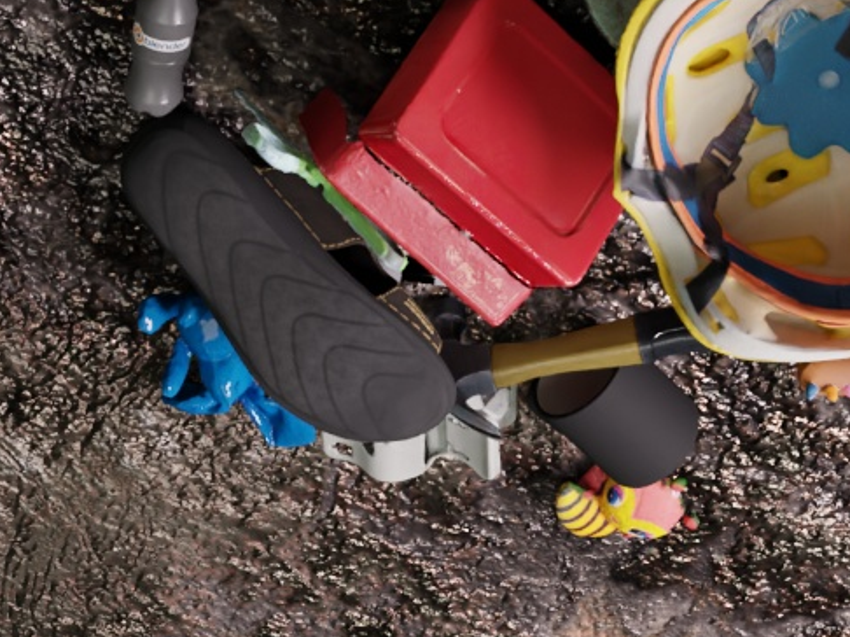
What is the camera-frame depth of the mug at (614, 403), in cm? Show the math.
Edge pixels: (551, 426), (691, 336)
True span across the view ≈ 11.5 cm
Apparent span = √((691 − 551)² + (426 − 336)²) = 166 px
Focal length ≈ 1600 px
Depth = focal length × true span ÷ apparent span = 1600 × 11.5 ÷ 166 = 110.8 cm
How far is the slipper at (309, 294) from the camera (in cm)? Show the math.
Edge pixels: (150, 120), (407, 438)
True span across the view ≈ 26.3 cm
Apparent span = √((407 − 150)² + (438 − 120)²) = 409 px
Depth = focal length × true span ÷ apparent span = 1600 × 26.3 ÷ 409 = 102.9 cm
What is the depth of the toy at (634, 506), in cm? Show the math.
Edge pixels: (557, 519), (695, 520)
True span across the view ≈ 10.2 cm
Apparent span = √((695 − 557)² + (520 − 519)²) = 138 px
Depth = focal length × true span ÷ apparent span = 1600 × 10.2 ÷ 138 = 118.3 cm
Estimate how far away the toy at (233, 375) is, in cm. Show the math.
Edge pixels: (148, 296), (282, 448)
True span across the view ≈ 14.0 cm
Apparent span = √((282 − 148)² + (448 − 296)²) = 203 px
Depth = focal length × true span ÷ apparent span = 1600 × 14.0 ÷ 203 = 110.3 cm
